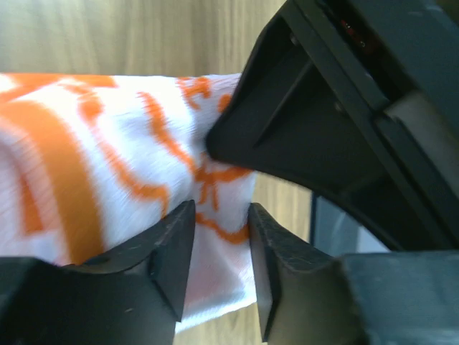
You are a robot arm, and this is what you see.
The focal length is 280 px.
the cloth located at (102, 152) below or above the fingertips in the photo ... Above.
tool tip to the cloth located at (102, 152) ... 6.7 centimetres.
